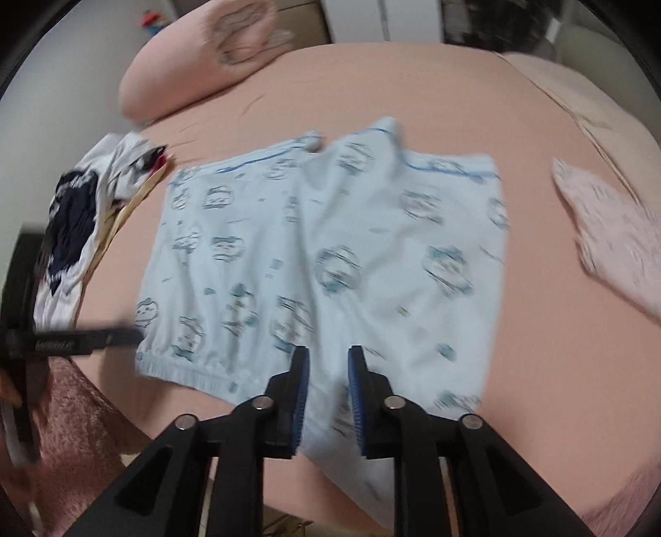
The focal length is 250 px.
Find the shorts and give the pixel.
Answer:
(322, 256)

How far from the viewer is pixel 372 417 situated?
7.6cm

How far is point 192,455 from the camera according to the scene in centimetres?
5.3

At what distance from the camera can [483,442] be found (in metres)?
0.054

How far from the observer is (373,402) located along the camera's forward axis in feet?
0.273

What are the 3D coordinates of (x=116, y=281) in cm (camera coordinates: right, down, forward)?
(-31.8, 0.2, 28.4)

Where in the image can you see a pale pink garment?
[611,236]

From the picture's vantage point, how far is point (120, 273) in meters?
0.289

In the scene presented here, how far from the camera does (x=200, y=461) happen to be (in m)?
0.056

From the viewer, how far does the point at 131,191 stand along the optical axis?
35.1 centimetres

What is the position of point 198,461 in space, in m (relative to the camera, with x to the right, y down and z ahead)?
(-0.039, 0.055, 0.055)

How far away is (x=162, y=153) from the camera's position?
379mm

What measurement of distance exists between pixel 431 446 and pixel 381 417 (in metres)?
0.023

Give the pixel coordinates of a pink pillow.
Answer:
(194, 54)

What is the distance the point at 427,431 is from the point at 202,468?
71mm

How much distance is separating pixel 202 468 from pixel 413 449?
0.064 meters
